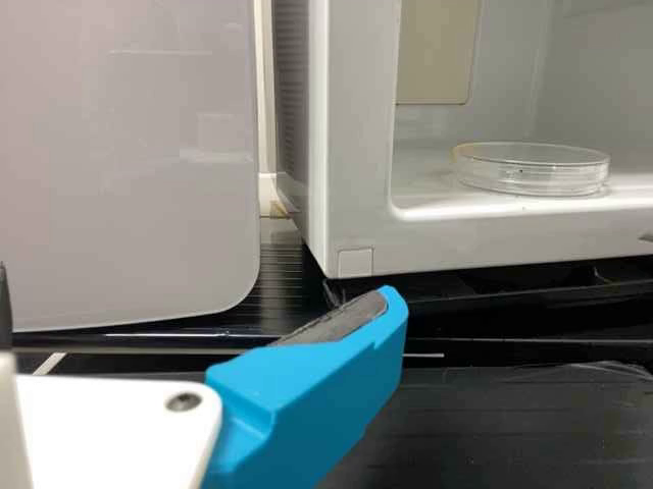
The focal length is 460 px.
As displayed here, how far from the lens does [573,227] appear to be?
25.3cm

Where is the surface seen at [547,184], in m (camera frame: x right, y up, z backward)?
(0.127, 0.034, -0.265)

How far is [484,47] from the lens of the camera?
455mm

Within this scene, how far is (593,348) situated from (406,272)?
0.11 meters

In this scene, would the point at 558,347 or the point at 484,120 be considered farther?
the point at 484,120

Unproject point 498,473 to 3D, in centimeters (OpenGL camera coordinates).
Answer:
(6.6, -8.8, -17.6)

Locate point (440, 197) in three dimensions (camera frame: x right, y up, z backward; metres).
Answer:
(0.066, 0.027, -0.265)

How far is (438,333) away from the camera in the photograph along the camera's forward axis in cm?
24.1

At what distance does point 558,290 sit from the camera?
0.25 metres

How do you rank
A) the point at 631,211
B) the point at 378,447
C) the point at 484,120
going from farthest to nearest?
1. the point at 484,120
2. the point at 631,211
3. the point at 378,447

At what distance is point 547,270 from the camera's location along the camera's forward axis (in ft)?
0.90

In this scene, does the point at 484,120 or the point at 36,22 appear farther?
the point at 484,120

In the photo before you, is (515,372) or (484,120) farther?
(484,120)

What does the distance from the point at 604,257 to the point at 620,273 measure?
2.0 cm

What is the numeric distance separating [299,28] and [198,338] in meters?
0.17

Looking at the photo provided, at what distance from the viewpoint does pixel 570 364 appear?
0.24 metres

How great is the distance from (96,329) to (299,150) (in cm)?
14.6

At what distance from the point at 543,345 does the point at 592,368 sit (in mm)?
25

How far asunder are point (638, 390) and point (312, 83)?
213 mm

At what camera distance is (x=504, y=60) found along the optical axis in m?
0.46

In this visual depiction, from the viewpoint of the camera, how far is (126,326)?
0.815 feet

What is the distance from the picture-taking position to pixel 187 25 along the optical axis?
202 millimetres

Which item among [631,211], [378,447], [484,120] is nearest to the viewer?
[378,447]
